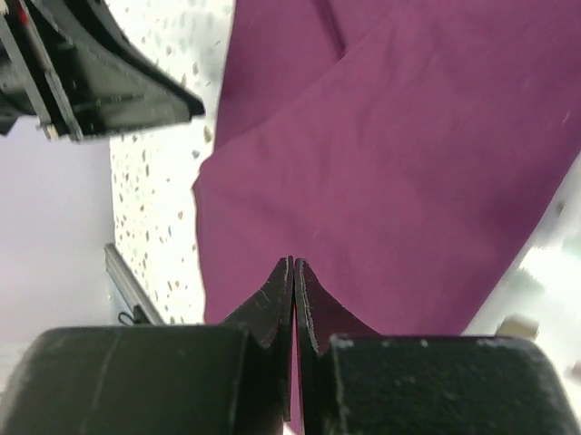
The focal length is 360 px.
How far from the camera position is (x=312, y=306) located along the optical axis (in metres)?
0.09

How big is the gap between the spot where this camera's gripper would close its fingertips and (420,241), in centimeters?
8.4

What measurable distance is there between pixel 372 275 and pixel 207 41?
11.27 inches

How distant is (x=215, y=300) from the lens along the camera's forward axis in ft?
1.13

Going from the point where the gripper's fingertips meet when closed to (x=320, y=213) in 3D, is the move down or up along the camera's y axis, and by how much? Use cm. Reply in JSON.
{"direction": "up", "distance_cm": 2.5}

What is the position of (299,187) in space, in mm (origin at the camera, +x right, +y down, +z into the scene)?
(1, -26, 256)

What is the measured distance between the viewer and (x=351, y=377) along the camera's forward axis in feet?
0.10

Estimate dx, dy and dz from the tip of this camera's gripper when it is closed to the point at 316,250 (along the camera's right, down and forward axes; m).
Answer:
(0.014, 0.001, 0.099)

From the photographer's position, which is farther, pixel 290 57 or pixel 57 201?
pixel 57 201

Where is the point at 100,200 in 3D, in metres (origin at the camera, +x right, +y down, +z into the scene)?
(-0.419, -0.048, 0.752)

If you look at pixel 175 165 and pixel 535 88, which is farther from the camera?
pixel 175 165

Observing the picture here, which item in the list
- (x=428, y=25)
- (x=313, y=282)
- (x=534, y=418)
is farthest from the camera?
(x=428, y=25)

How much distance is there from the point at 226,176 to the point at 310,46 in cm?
12.4

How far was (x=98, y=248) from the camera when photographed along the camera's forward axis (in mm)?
809

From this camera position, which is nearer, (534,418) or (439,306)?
(534,418)

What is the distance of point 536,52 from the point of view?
15.0 centimetres

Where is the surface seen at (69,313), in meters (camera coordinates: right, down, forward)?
(-0.545, 0.215, 0.843)

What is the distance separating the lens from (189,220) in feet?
1.52

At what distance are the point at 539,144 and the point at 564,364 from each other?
0.359 feet

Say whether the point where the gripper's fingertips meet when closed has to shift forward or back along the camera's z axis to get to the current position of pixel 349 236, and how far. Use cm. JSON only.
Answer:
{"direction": "forward", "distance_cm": 8.1}

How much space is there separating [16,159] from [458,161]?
28.55 inches

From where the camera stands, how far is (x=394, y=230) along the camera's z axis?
0.21 m

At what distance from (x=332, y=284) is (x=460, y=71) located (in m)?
0.14

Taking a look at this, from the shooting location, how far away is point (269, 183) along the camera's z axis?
276 millimetres

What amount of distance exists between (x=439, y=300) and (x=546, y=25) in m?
0.14

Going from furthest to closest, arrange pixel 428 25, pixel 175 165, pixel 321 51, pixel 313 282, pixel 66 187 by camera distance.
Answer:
pixel 66 187
pixel 175 165
pixel 321 51
pixel 428 25
pixel 313 282

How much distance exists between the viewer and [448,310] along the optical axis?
0.20 meters
